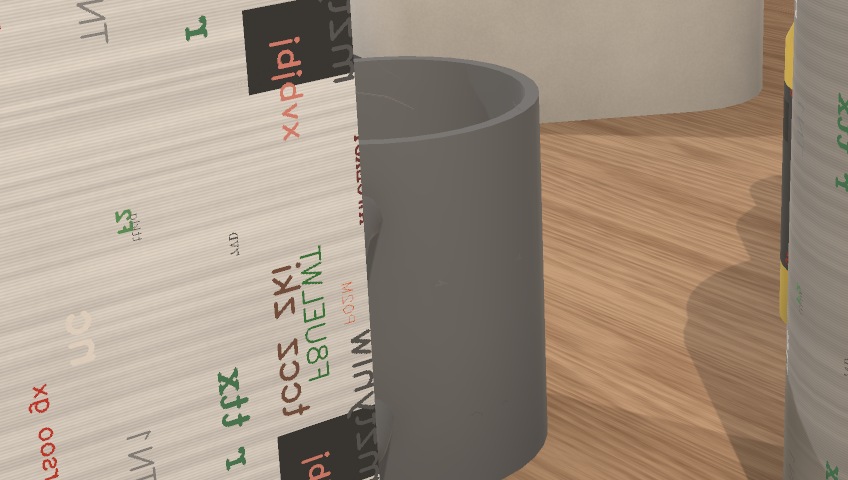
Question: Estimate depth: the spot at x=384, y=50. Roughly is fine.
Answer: Approx. 64 centimetres.

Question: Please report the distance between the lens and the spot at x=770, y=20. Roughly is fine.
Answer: Approx. 77 centimetres.

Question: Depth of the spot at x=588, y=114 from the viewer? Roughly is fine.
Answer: Approx. 65 centimetres.

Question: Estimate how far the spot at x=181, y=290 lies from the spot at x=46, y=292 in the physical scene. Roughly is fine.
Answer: Approx. 2 centimetres.

